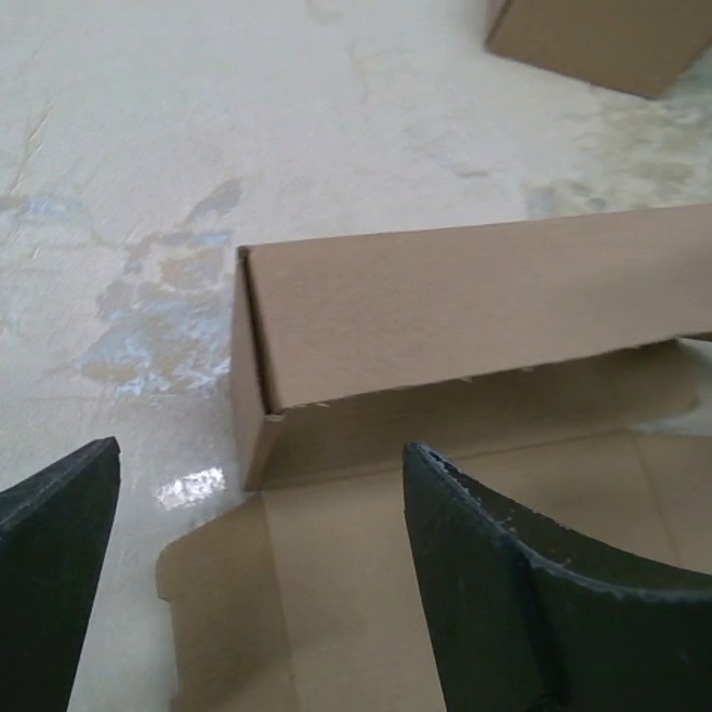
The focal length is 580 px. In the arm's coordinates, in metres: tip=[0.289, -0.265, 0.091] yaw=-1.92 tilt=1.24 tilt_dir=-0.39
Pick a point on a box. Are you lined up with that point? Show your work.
Box: at (626, 45)
Going straight down, the gripper lands at: (242, 505)
Offset right in the picture ≈ 0.201 m
Offset up in the picture ≈ 0.246 m
Picture right, in the arm's axes = (cos(yaw), sin(yaw)) = (cos(-1.92), sin(-1.92)) = (-0.342, -0.940)
Picture up, in the arm's axes = (-sin(yaw), cos(yaw)) = (0.940, -0.342)
Move = offset right * picture right + offset up * picture up = 0.201 * (-0.342, -0.940) + 0.246 * (0.940, -0.342) = (0.162, -0.273) m
Target = tip + move = (0.289, -0.265) + (0.162, -0.273) = (0.451, -0.538) m
Distance to move = sqrt(0.162^2 + (-0.273)^2) = 0.317 m
Lined up (within 0.02 m)? 0.317 >= 0.02, so no
